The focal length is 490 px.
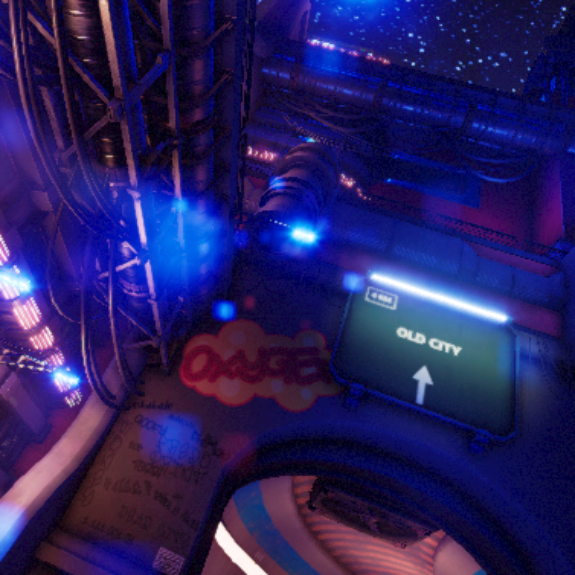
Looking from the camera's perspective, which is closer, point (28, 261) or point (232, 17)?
point (232, 17)

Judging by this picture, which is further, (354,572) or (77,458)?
(354,572)

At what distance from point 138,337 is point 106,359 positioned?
15.9 ft

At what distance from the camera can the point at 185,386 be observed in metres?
20.5

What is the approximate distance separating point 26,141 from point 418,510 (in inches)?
870

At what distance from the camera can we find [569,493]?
2028cm

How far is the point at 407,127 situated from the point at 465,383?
31.7 metres

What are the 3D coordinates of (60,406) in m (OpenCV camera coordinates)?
(-10.02, 5.12, 21.40)

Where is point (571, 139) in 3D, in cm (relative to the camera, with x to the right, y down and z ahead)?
(2373, -1267, 4172)

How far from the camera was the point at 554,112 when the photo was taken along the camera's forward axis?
140ft

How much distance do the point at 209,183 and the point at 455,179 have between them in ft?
120

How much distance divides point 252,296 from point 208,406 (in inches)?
222

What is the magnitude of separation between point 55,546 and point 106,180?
1237cm

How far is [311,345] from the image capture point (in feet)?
73.3

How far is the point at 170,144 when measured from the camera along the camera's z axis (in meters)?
12.6

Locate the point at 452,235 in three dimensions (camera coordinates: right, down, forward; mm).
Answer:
(9809, -3287, 29954)

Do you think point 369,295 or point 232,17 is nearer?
point 232,17

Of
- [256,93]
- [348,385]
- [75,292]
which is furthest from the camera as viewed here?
[256,93]

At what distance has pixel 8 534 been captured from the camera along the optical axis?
44.9 ft

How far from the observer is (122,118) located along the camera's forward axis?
383 inches

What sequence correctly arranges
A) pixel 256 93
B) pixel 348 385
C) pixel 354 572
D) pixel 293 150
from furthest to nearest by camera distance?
pixel 256 93, pixel 354 572, pixel 293 150, pixel 348 385

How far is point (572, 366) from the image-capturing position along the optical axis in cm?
2324

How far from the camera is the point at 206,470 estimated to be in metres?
18.9
